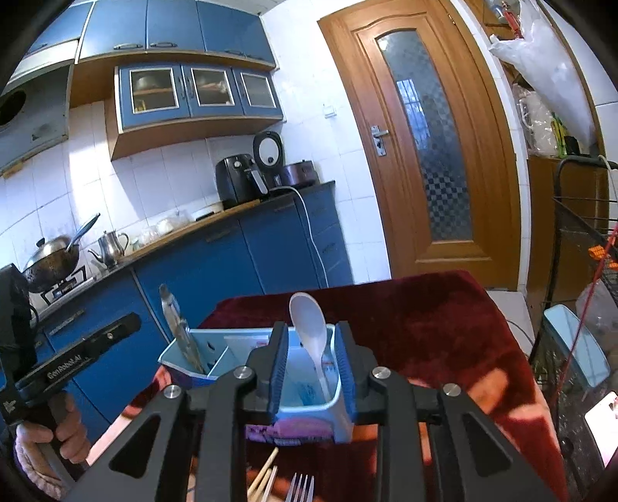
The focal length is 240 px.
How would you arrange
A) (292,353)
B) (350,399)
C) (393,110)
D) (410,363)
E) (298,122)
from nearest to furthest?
(350,399) → (292,353) → (410,363) → (393,110) → (298,122)

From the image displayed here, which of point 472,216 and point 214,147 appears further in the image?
point 214,147

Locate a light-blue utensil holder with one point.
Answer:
[178,367]

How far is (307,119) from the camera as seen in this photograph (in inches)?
52.35

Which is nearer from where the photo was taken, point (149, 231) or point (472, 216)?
point (149, 231)

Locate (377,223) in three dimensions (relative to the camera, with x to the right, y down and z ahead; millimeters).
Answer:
(421, -283, 1424)

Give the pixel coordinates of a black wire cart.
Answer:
(579, 270)

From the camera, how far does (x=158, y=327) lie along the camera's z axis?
64.1 centimetres

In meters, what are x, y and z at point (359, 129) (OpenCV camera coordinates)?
(0.288, -0.802, 1.180)

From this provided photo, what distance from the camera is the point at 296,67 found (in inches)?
45.68

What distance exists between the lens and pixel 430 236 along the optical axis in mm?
1249

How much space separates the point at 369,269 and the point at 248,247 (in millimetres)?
932

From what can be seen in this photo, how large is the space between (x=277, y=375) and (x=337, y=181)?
149.5 centimetres

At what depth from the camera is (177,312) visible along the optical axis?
0.248m

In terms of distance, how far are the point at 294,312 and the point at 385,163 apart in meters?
1.270

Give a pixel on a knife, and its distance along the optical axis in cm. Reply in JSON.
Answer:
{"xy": [174, 313], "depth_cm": 24.5}

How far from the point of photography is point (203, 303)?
788mm

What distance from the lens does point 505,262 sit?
3.339ft

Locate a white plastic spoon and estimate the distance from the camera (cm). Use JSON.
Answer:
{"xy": [309, 321], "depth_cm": 18.5}

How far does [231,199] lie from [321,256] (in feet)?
1.975

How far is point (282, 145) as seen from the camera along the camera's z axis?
4.892ft
